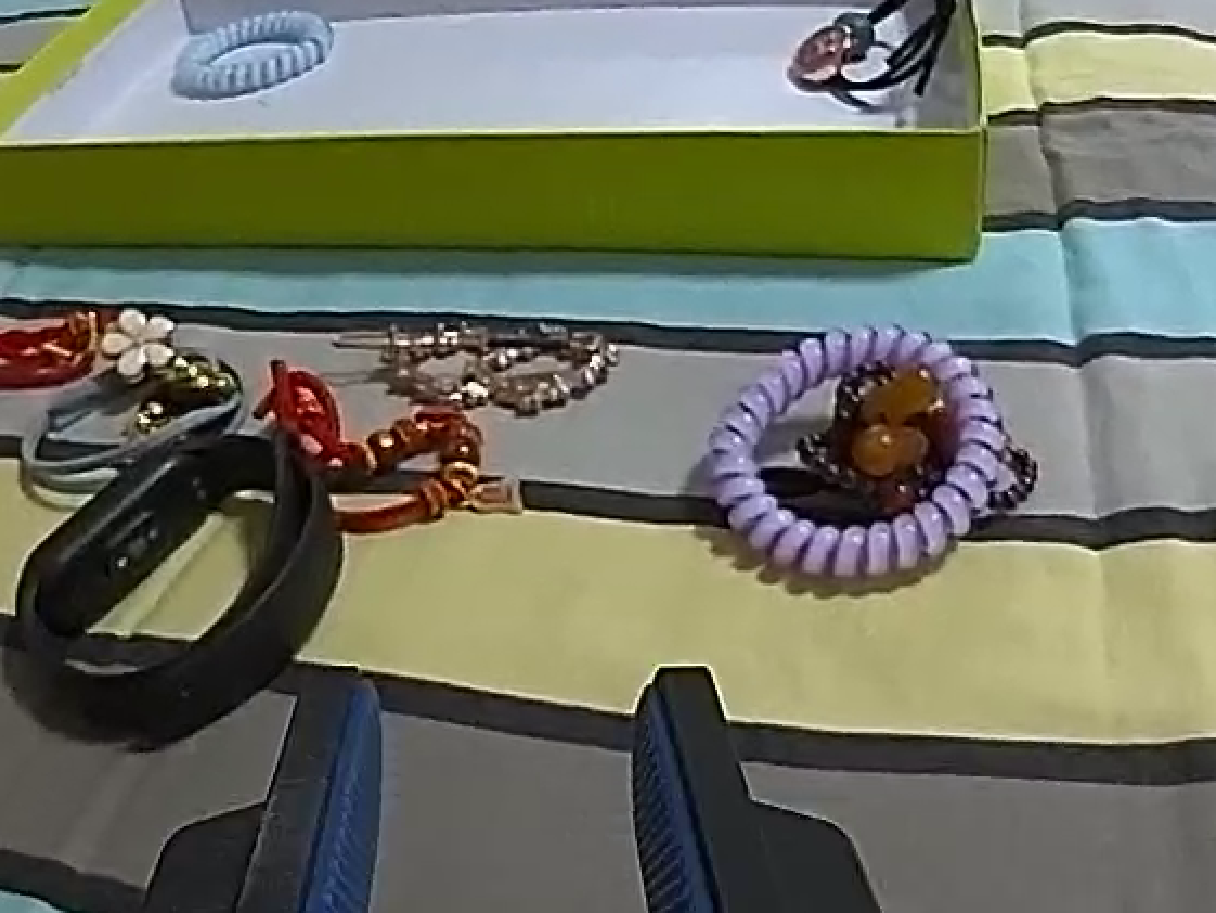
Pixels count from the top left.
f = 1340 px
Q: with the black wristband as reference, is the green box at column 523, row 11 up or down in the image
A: up
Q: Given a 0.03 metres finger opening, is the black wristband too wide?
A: yep
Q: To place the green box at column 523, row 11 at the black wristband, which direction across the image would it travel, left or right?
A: left
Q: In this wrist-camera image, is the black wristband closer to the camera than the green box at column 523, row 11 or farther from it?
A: closer
